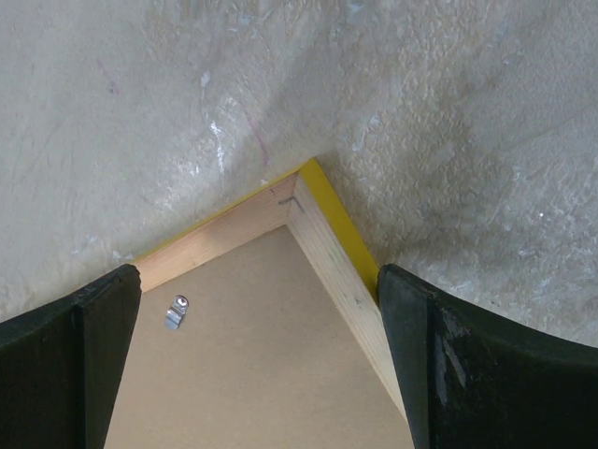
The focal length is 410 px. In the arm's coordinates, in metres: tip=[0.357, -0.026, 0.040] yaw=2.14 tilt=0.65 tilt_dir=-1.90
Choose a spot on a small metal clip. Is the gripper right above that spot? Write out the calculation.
Small metal clip: at (177, 312)
Where the gripper would land: (288, 241)
Gap right in the image ~ -0.056 m
Gap up in the image ~ -0.047 m
Image right, in the arm's axes = (cos(yaw), sin(yaw)) = (cos(2.14), sin(2.14)) = (-0.539, 0.842)
Image up, in the arm's axes = (-sin(yaw), cos(yaw)) = (-0.842, -0.539)
Move = gap right * image right + gap up * image up = -0.056 * (-0.539, 0.842) + (-0.047) * (-0.842, -0.539) = (0.070, -0.022) m
New position = tip + move = (0.357, -0.026) + (0.070, -0.022) = (0.427, -0.048) m
Distance to move = sqrt(0.070**2 + (-0.022)**2) = 0.073 m
Lined up (within 0.02 m)? 0.073 >= 0.02, so no
